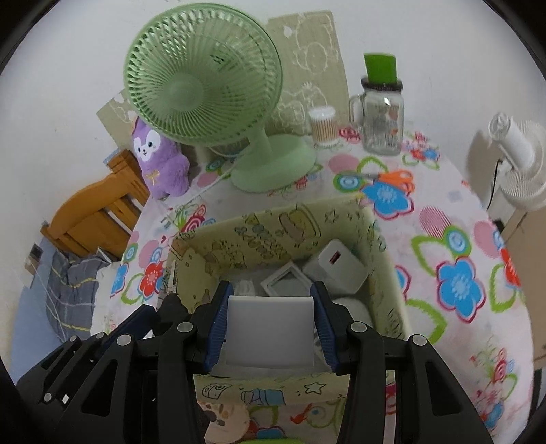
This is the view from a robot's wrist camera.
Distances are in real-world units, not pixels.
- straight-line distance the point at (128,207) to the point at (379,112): 734 millimeters.
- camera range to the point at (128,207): 580 millimeters.
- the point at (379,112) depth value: 267 millimeters.
